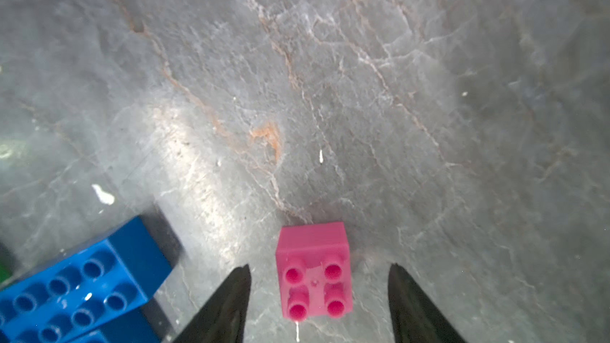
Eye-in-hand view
> Which way in the image would the pink brick @ (313, 250) need to slide to cover the blue building block @ (101, 282), right or left?
left
> With col = int(2 * x / width), which index would the blue building block @ (101, 282) get, column 1 or column 0?
column 0
